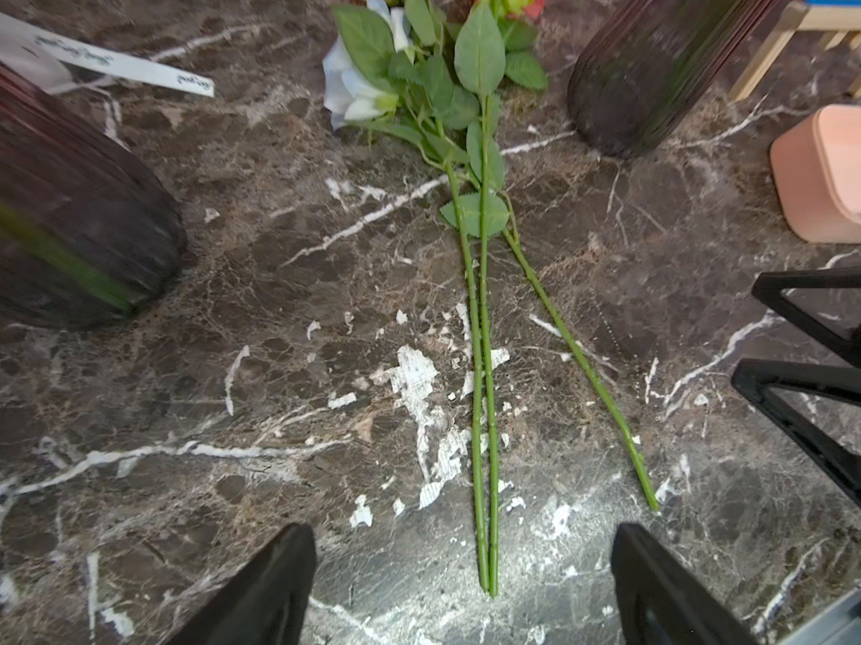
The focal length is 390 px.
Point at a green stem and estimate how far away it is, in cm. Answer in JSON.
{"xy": [484, 188], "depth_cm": 30.6}
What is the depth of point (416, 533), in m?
0.257
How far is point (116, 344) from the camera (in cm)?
23.9
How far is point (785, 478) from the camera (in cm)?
33.3
